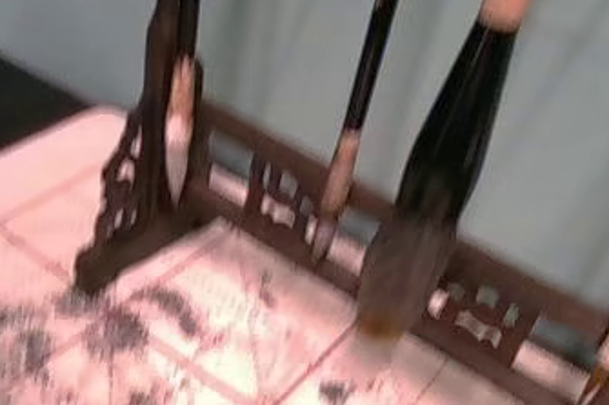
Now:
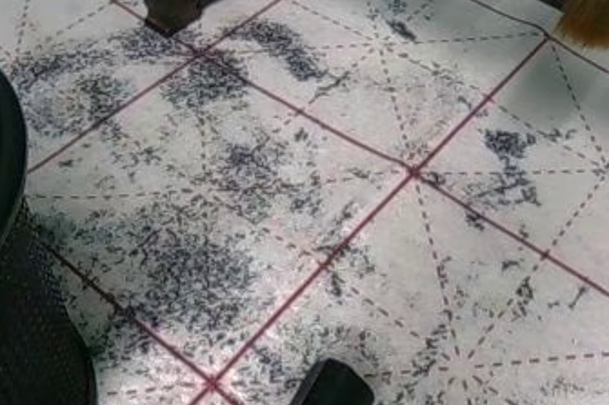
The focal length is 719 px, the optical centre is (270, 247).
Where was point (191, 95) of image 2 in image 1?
[104, 347]
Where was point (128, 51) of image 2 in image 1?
[59, 308]
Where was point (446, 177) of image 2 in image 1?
out of view
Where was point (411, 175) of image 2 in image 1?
out of view
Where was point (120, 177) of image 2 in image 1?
out of view
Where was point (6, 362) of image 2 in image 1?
out of view
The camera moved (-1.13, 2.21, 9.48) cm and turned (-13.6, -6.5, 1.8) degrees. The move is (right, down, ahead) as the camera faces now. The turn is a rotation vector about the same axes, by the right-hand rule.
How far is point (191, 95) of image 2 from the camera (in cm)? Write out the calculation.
Match in image 1: (104, 347)
Lens distortion: small
Without the rotation = (104, 347) rotated by (13.6, 6.5, -1.8) degrees = (190, 179)
Shift in y = 179 − 95 = 84 px
Pixels from centre = 179 − 247 = -68 px
Depth = (focal length × move down − pixels from centre × move ahead) ÷ shift = (719 × 2.21 − (-68) × 9.48) ÷ 84 = (1588.99 − (-644.64)) ÷ 84 = 2233.63 ÷ 84 = 26.6 cm
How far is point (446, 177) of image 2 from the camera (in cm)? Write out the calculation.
Match in image 1: out of view, so can't triangulate
Estimated depth ≈ 23.8 cm
